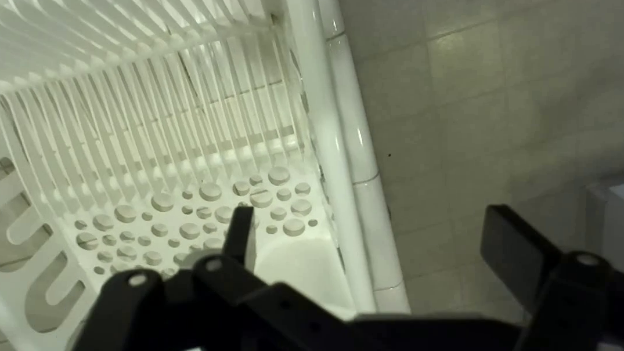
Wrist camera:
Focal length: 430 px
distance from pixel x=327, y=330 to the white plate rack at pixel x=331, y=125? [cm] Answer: 24.1 centimeters
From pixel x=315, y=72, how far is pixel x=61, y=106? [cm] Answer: 26.9 centimeters
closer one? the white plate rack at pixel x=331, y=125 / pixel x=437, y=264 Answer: the white plate rack at pixel x=331, y=125
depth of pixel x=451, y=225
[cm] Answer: 167.6 centimeters
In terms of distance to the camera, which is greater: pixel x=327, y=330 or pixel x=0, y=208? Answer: pixel x=0, y=208
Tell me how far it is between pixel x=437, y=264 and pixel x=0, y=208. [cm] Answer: 162.7 centimeters
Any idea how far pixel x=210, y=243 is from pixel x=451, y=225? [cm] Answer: 136.4 centimeters
